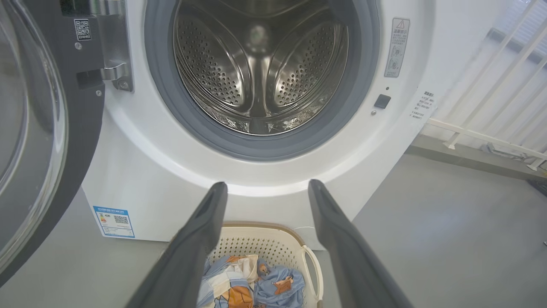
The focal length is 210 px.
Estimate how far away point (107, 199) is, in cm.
37.7
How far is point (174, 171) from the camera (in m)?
0.359
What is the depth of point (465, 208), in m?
0.956
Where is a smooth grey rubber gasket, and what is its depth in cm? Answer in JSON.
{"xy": [256, 147], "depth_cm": 37.0}
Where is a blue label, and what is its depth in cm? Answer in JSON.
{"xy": [113, 222], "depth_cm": 41.3}
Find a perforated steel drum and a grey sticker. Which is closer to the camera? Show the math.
Perforated steel drum: at (260, 73), depth ≈ 56.4 cm
Grey sticker: at (396, 47), depth ≈ 28.6 cm
Comparison: 28.6 < 56.4
Closer: grey sticker
